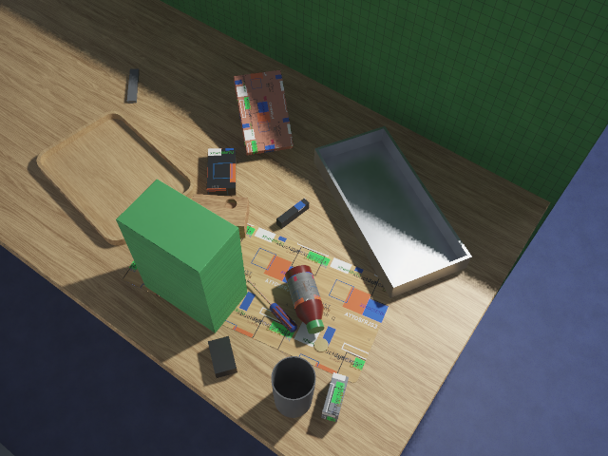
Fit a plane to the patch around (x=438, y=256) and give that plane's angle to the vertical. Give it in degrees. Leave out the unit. 90
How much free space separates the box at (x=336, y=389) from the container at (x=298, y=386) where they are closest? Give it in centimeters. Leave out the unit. 2
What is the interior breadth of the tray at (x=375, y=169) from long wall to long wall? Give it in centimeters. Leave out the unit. 15
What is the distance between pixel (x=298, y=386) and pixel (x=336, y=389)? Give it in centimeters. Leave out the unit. 7
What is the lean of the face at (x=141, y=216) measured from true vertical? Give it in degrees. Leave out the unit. 90
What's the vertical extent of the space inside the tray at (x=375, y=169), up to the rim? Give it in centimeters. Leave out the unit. 4
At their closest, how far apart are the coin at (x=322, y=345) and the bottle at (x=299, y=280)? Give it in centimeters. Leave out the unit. 1
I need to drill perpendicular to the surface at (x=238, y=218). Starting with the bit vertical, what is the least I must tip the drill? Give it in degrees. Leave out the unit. 0
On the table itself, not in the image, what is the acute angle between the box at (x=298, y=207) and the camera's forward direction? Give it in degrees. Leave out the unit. 45
